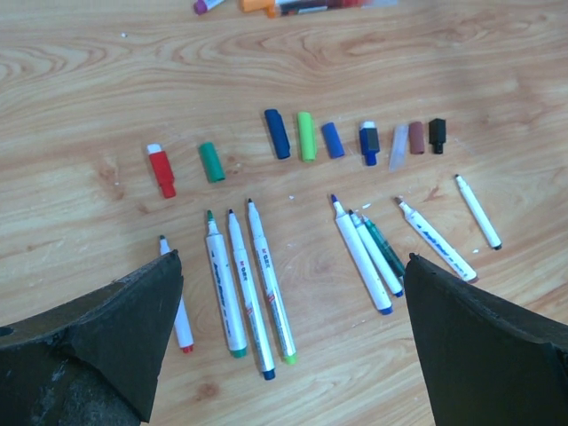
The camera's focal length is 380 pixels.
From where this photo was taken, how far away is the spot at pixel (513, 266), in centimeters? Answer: 38.1 centimeters.
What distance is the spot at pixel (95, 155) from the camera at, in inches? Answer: 11.2 inches.
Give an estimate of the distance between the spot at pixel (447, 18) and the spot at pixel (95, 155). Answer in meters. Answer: 0.378 meters.
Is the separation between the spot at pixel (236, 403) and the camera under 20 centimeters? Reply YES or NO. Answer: NO.
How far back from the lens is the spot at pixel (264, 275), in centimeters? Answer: 29.9 centimeters.
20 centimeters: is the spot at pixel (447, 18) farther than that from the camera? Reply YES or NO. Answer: YES.
